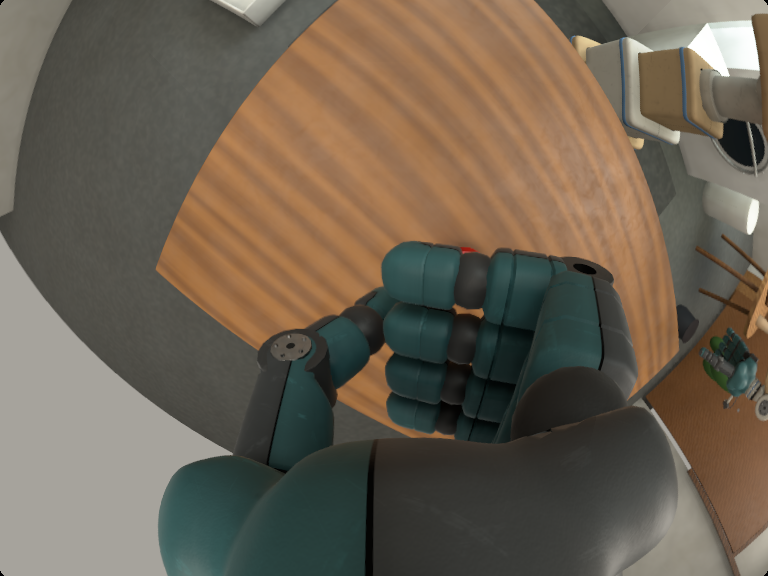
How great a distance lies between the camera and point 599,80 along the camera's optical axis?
490 mm

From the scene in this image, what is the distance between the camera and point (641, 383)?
2.184ft

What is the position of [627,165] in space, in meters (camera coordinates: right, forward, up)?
(0.447, 0.359, 0.225)

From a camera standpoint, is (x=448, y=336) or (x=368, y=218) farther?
(x=368, y=218)

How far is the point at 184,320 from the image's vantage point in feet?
4.873

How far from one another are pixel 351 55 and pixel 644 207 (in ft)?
1.959

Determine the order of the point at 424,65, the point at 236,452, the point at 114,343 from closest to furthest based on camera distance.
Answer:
the point at 236,452 → the point at 424,65 → the point at 114,343

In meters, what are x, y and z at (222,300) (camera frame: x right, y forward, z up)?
(-0.299, 0.475, -0.023)

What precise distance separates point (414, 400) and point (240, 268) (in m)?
0.407

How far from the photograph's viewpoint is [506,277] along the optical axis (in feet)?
0.296

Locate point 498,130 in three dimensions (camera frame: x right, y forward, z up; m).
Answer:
(0.166, 0.351, 0.228)

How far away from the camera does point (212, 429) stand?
2.054m

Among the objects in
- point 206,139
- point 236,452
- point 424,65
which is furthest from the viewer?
point 206,139

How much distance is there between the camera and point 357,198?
15.73 inches

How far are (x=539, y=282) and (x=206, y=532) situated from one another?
0.108 meters

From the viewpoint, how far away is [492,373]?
0.360 feet

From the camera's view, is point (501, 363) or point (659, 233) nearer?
point (501, 363)

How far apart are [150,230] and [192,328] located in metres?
0.658

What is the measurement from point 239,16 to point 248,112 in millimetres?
1127

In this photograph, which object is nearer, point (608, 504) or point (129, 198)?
point (608, 504)

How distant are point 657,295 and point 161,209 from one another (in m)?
2.026

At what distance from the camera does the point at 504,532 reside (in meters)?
0.019

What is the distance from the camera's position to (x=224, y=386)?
1.757 m
